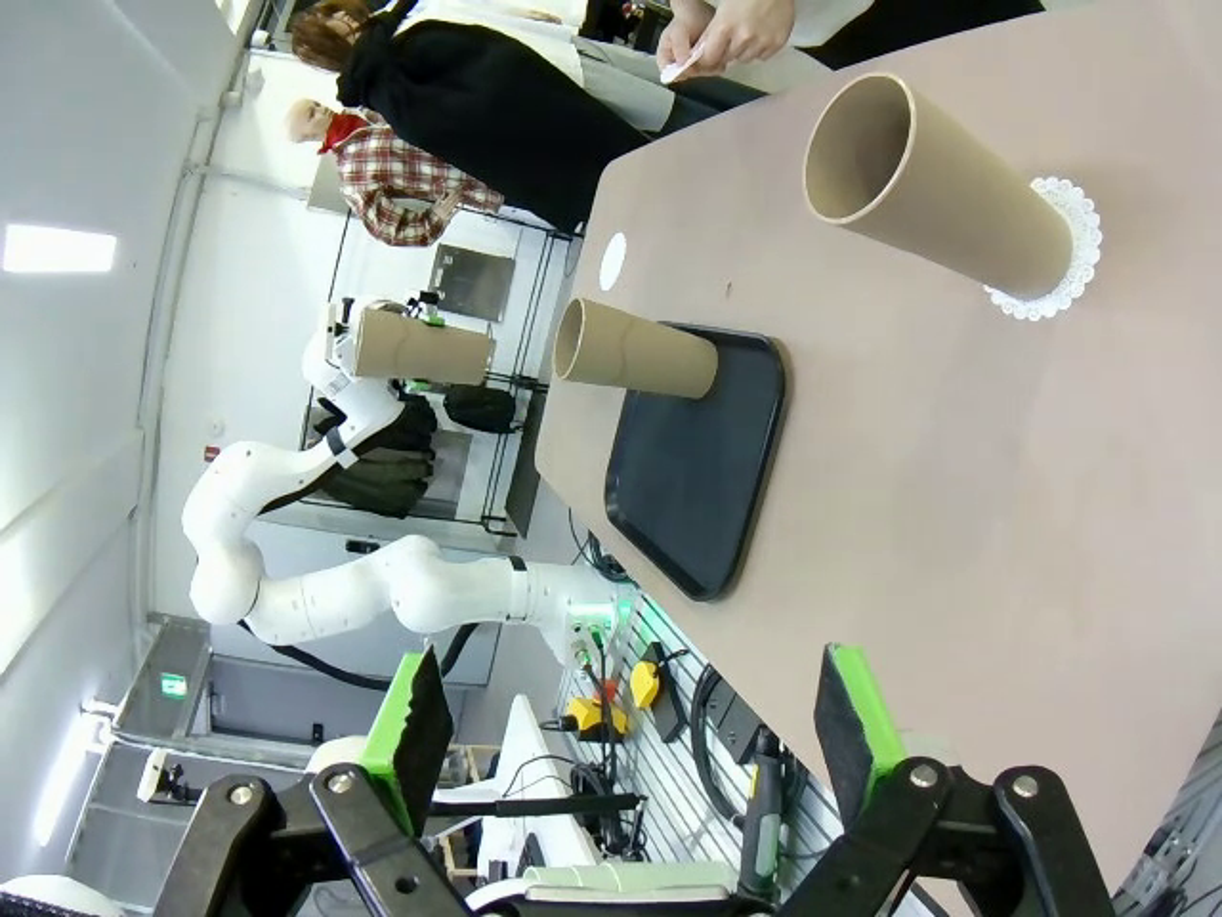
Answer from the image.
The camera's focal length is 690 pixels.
Q: position of the placed cup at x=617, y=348 wrt camera, x forward, y left, z up, units cm?
A: (66.1, -0.2, 12.8)
